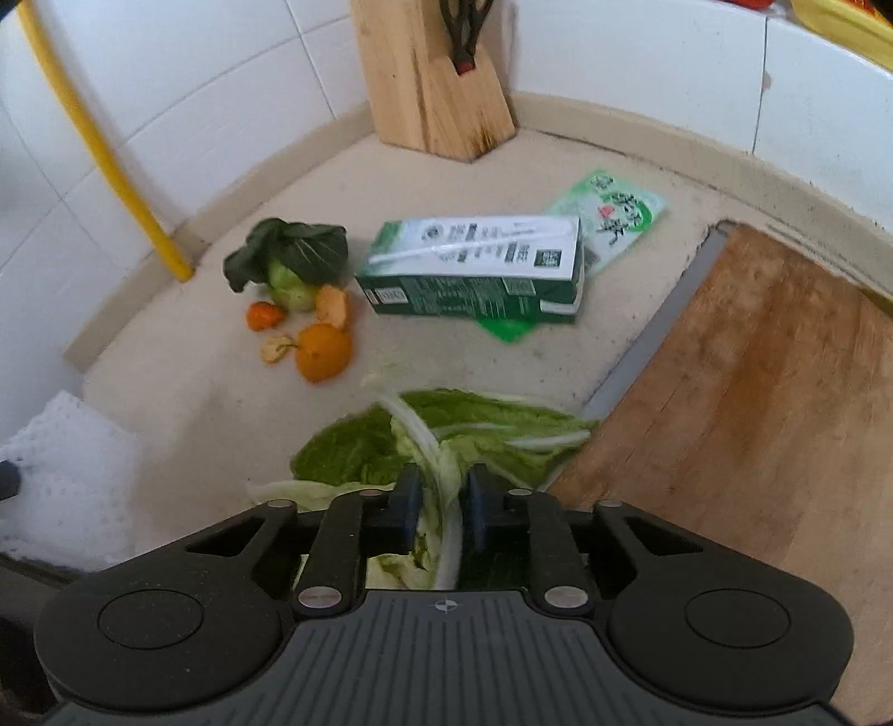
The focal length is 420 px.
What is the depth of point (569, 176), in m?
0.33
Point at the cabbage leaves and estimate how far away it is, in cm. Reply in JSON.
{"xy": [491, 425], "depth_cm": 17.9}
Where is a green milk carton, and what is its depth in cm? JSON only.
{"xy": [475, 274], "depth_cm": 22.1}
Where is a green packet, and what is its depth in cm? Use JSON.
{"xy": [609, 213], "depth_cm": 26.6}
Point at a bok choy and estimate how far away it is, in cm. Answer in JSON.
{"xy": [291, 257], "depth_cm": 27.1}
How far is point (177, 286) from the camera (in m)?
0.39
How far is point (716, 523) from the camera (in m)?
0.14
